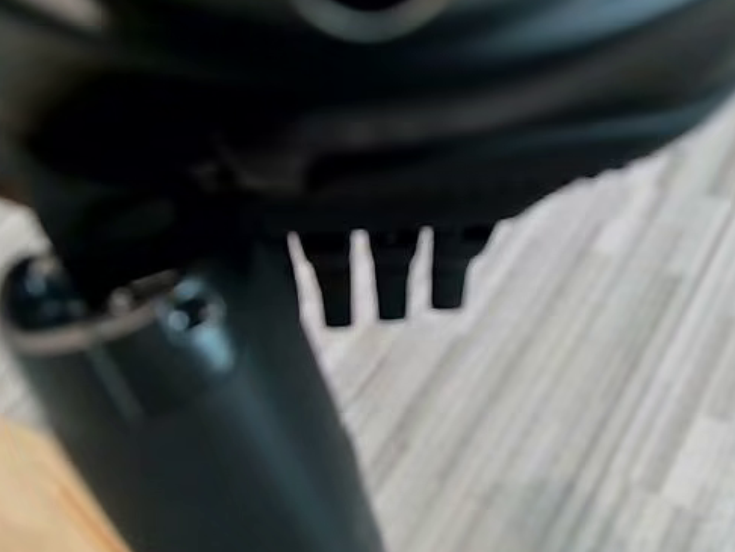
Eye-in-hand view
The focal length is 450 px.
1. Depth estimate for the point at <262, 271>, please.
6.8 cm.
2. What distance separates the point at <652, 180> from the camera?
75.9 cm.
3. What distance is the point at <268, 322> from the camera at?
6.6 cm.
4. Need depth of the point at <428, 9> from the camera.
4.6 cm.
5. Is the point at <269, 298> more remote from the camera than the point at <527, 232>?
No.
